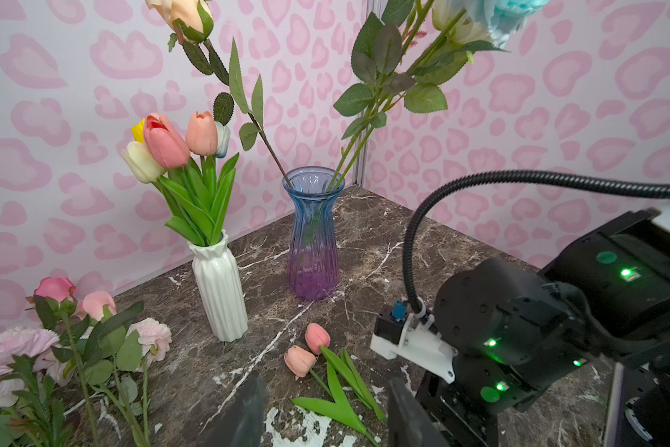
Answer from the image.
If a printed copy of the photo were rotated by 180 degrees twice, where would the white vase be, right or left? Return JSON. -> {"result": "left"}
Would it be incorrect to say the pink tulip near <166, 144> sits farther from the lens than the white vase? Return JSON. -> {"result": "yes"}
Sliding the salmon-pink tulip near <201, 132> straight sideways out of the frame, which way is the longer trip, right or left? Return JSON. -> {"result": "right"}
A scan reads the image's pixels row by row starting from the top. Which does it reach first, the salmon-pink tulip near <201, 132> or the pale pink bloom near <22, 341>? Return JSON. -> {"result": "the salmon-pink tulip"}
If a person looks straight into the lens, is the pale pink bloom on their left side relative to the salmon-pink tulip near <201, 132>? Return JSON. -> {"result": "no"}
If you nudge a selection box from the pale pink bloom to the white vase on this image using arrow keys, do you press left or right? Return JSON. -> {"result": "right"}
